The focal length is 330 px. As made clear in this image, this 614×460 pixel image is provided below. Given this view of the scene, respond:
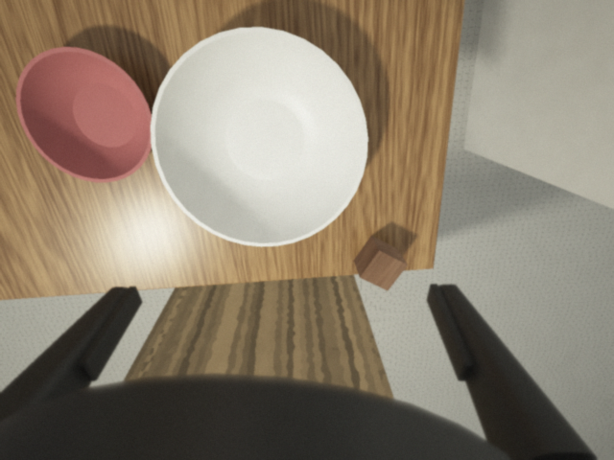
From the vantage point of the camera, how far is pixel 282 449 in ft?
0.085

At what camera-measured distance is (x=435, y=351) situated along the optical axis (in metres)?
1.276

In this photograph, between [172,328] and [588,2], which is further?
[172,328]

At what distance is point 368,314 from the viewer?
1189 millimetres

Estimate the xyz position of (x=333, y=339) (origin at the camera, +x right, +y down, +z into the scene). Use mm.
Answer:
(62, 257, 778)

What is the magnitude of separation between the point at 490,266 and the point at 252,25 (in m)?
1.129

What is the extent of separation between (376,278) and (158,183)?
0.228 meters

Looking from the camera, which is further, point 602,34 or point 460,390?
point 460,390

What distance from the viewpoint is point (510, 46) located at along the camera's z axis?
28.49 inches

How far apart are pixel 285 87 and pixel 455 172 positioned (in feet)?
2.775

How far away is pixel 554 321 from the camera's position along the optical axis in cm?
124.2

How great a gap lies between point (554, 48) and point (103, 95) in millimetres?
736

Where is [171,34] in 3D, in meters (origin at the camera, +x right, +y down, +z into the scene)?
(-0.108, -0.156, 0.264)

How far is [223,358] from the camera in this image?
0.743 metres

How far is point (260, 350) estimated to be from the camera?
76.0cm

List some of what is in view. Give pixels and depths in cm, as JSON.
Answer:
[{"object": "cube", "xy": [379, 263], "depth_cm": 32.0}, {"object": "bowl", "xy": [259, 136], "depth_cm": 29.6}]

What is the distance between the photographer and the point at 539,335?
4.160ft

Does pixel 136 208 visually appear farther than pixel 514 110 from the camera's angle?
No
